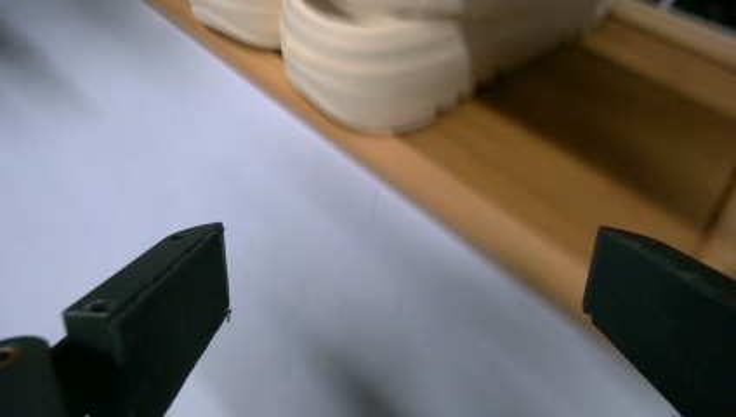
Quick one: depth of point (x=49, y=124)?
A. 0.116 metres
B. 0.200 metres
B
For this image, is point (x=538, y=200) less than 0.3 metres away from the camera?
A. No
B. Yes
B
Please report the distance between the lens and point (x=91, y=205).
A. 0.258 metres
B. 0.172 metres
B
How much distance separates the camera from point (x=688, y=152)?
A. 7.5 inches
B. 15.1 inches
A
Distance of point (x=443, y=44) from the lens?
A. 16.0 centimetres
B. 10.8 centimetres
A
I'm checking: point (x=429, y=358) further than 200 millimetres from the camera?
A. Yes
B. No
B
